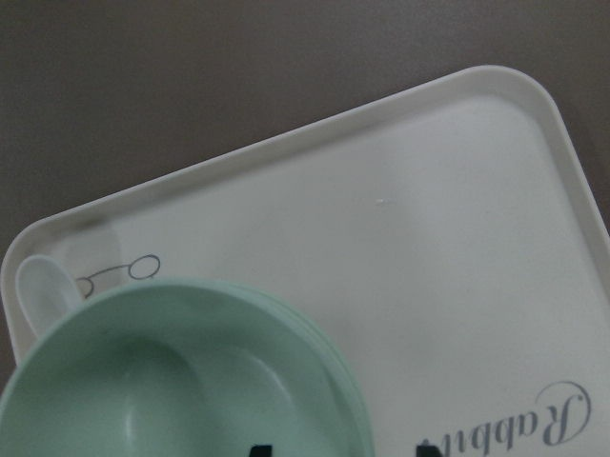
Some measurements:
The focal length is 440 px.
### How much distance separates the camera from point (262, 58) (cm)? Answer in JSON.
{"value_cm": 24.7}

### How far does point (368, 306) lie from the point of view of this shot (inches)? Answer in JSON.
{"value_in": 8.9}

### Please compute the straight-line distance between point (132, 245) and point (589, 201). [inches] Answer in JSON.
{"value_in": 9.3}

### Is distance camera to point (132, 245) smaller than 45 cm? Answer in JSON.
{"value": true}

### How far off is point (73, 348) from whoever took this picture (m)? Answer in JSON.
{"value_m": 0.179}

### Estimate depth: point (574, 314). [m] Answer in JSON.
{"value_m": 0.212}

